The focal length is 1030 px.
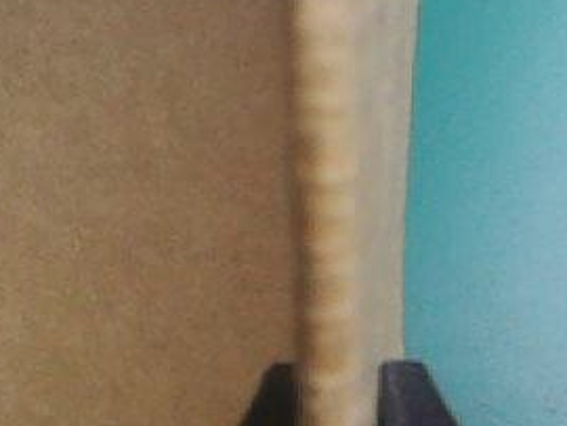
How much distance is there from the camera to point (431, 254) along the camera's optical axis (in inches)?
16.82

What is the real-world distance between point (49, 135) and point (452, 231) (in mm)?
273

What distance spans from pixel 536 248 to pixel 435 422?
328 millimetres

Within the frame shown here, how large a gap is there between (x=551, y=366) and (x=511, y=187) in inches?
3.03

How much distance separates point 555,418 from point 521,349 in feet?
0.10

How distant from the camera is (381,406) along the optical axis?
10.7 cm

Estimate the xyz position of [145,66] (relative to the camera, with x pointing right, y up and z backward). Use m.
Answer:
(-0.023, 0.024, -0.172)

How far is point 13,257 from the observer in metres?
0.19

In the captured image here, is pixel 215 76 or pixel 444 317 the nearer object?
pixel 215 76

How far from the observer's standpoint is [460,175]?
1.435ft

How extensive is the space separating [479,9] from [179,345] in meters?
0.32

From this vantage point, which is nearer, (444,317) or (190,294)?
(190,294)

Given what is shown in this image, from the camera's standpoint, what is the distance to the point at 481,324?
412 millimetres

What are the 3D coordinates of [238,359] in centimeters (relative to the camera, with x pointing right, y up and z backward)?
(-0.8, -2.6, -18.6)

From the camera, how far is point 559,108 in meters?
0.44

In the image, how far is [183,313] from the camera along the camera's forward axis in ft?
0.61

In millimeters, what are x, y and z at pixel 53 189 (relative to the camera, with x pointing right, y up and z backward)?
(-40, 4, -183)

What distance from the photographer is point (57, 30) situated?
17.3cm

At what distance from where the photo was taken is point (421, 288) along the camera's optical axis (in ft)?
1.39
